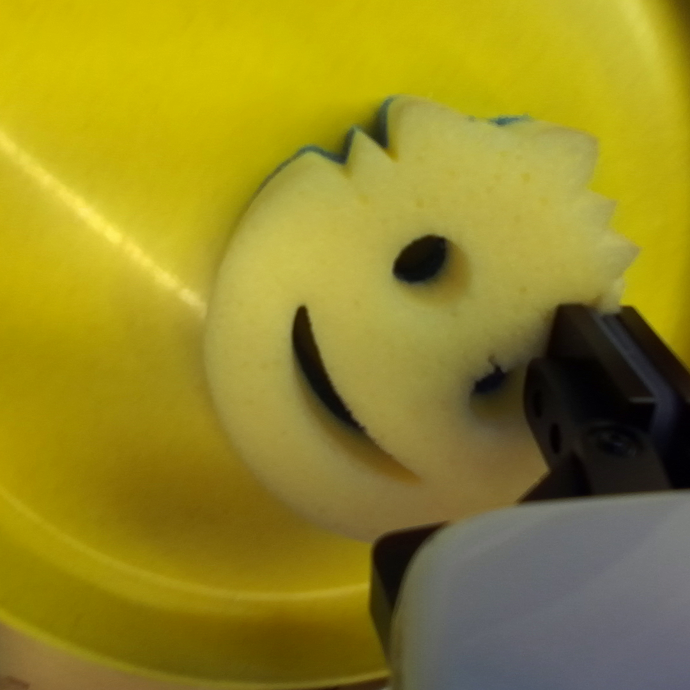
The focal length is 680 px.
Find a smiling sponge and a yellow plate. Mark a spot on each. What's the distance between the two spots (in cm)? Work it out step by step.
Smiling sponge: at (416, 245), depth ≈ 16.6 cm
Yellow plate: at (7, 152), depth ≈ 16.9 cm
Offset across the image ≈ 10.3 cm
Depth offset = 16.9 − 16.6 = 0.3 cm
Straight-line distance = √(offset across the image² + depth offset²) = √(10.3² + 0.3²) = 10.3 cm
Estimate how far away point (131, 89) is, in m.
0.165
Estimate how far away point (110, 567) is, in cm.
21.4
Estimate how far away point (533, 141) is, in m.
0.144
